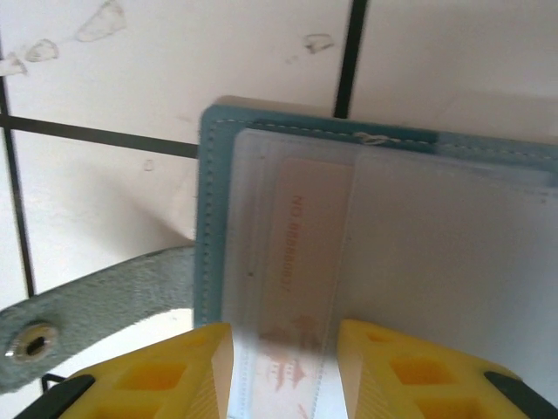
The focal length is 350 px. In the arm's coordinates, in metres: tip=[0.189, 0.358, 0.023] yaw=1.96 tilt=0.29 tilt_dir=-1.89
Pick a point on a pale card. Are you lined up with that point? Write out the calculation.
Pale card: at (305, 253)
Where the gripper would land: (289, 332)
Gap right in the image ≈ 0.005 m
Gap up in the image ≈ 0.025 m
Image right, in the arm's axes = (cos(yaw), sin(yaw)) = (cos(1.96), sin(1.96)) = (-0.379, 0.925)
Image up, in the arm's axes = (-sin(yaw), cos(yaw)) = (-0.925, -0.379)
Move = gap right · image right + gap up · image up = 0.005 · (-0.379, 0.925) + 0.025 · (-0.925, -0.379) = (-0.025, -0.005) m
Goal = tip + move = (0.189, 0.358) + (-0.025, -0.005) = (0.164, 0.353) m
Length of the move = √((-0.025)² + (-0.005)²) = 0.025 m
Lined up (within 0.02 m)? 0.025 ≥ 0.02, so no
